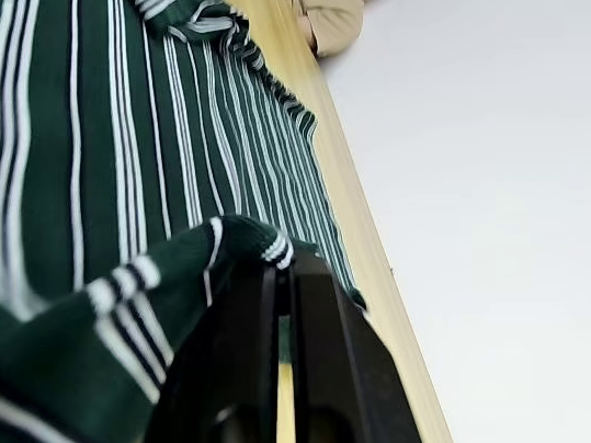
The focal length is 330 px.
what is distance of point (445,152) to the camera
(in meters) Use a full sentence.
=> Point (445,152) lies at roughly 0.763 meters from the camera.
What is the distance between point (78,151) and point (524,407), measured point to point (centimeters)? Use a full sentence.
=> A straight line from point (78,151) to point (524,407) would be 68.9 centimeters long.
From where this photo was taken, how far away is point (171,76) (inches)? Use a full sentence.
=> From where the picture was taken, point (171,76) is about 8.0 inches away.
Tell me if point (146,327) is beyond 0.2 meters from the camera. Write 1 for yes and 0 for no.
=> 0
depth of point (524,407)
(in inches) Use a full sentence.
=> The range from the camera to point (524,407) is 21.1 inches.
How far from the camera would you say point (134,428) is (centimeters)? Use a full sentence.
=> Point (134,428) has a depth from the camera of 9.6 centimeters.
